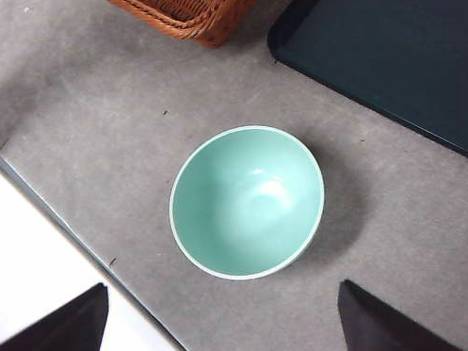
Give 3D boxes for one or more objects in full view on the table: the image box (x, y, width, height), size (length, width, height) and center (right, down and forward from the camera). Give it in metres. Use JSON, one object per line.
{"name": "mint green bowl", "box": [169, 126, 155, 153], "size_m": [0.118, 0.112, 0.051], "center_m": [0.014, 0.026, 0.342]}

